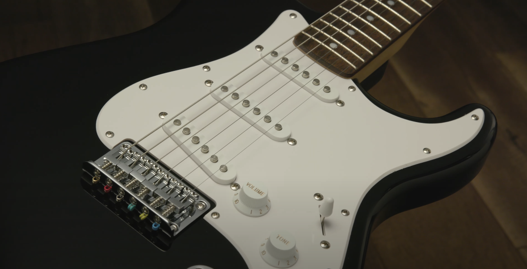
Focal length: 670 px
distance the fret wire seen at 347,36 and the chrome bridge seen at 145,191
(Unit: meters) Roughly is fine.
The distance is about 0.25 m.
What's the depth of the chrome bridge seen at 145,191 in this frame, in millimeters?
Roughly 449 mm from the viewpoint.
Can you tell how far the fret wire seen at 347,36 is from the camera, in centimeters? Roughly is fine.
It's roughly 60 cm from the lens.
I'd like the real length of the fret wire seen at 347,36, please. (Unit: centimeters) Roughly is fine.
It comes to about 6 cm.
